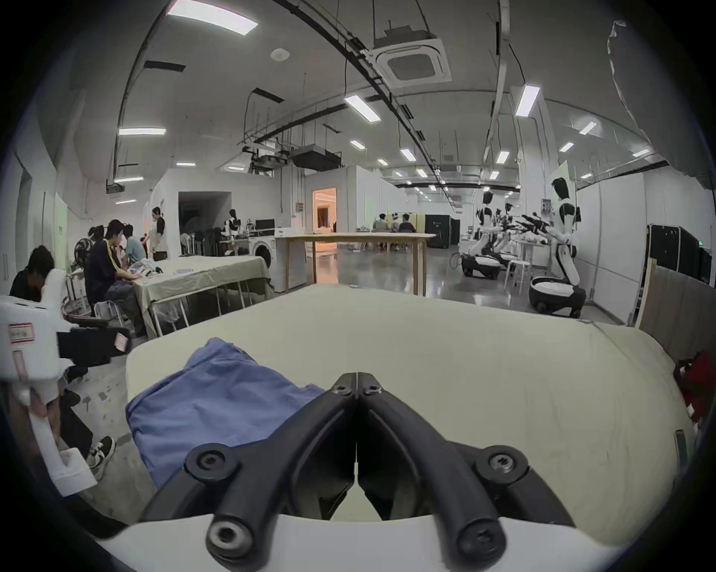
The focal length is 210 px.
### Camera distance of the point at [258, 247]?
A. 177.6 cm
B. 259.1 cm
B

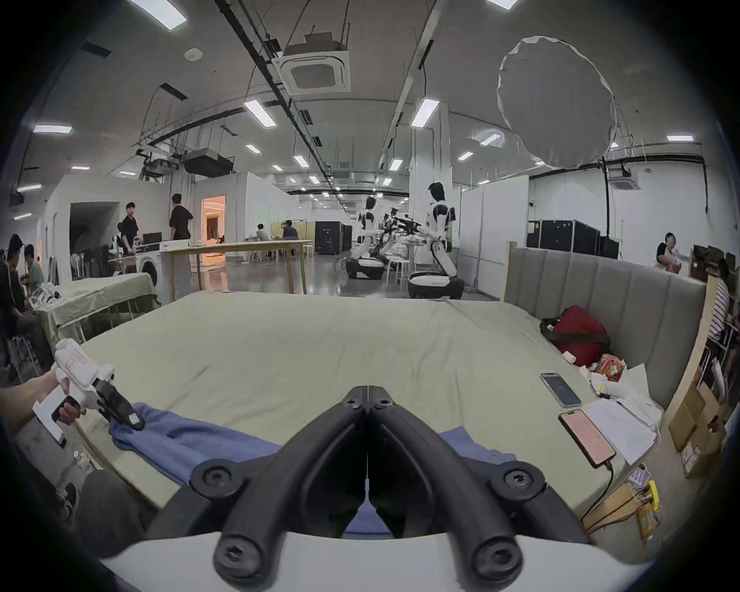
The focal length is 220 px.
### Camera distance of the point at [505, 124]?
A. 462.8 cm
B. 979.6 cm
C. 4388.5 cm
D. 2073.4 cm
A

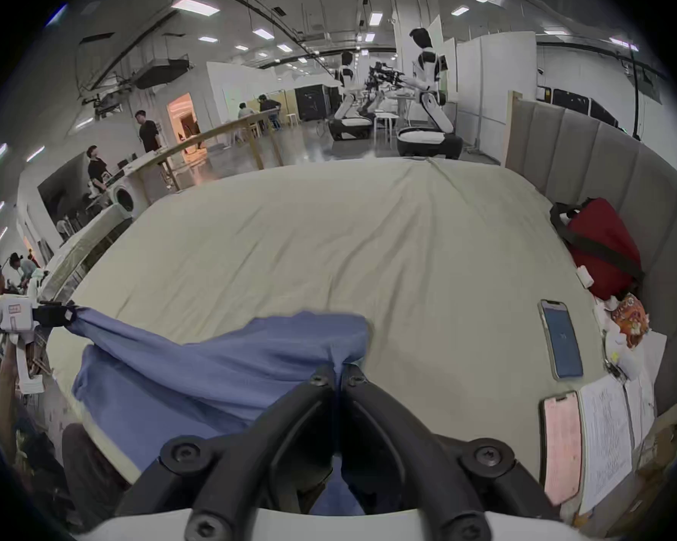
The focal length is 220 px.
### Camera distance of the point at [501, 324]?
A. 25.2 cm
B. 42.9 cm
A

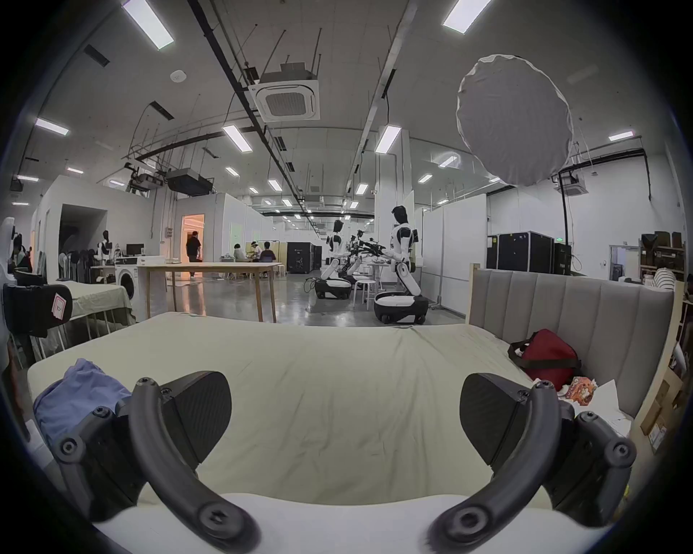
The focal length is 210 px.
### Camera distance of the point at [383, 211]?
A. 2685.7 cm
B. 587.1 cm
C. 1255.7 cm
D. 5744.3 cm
B

